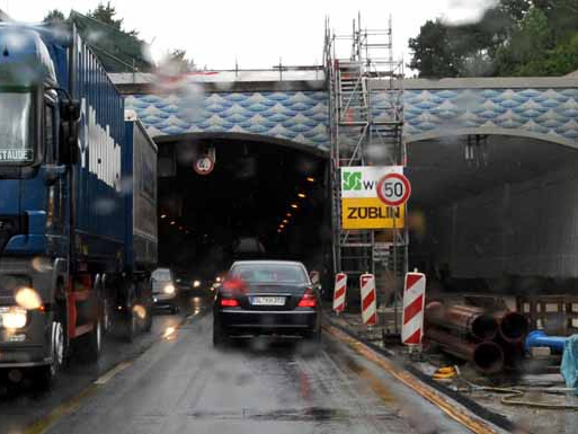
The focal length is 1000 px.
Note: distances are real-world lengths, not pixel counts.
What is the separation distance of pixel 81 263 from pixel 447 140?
2404 centimetres

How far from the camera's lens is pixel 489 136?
34.5 meters

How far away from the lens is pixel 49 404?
31.8 feet

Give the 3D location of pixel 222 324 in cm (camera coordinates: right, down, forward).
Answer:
(-108, 174, 1620)

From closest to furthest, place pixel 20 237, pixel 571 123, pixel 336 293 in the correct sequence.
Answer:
1. pixel 20 237
2. pixel 336 293
3. pixel 571 123

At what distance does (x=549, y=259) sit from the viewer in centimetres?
3738

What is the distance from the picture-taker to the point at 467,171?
134 feet

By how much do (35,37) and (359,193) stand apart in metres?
18.2

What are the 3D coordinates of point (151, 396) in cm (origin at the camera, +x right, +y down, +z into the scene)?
(-142, 185, 1028)

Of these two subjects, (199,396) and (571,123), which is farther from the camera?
(571,123)

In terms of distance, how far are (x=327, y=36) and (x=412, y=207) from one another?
821 inches

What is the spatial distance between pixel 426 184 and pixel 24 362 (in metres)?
36.9

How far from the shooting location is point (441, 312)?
13.5 metres

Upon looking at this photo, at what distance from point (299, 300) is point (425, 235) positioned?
145 feet

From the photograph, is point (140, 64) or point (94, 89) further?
point (140, 64)

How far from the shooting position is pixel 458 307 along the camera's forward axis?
1288 centimetres

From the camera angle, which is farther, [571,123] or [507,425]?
[571,123]

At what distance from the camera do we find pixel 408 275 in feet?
45.2

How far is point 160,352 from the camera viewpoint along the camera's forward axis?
15.6 m

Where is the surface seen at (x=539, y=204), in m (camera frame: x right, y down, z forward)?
(9.73, -0.48, 38.63)

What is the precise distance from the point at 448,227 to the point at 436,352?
39.6 m

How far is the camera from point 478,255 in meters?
47.7

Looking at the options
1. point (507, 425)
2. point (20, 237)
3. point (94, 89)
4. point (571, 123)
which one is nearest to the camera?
point (507, 425)
